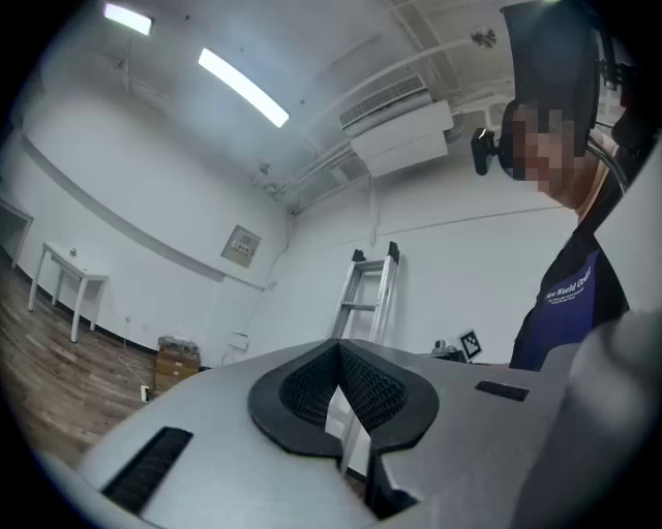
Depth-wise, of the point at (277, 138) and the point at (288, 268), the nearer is the point at (277, 138).
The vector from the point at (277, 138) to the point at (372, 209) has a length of 1.63m.
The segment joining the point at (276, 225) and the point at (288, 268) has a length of 0.91m.
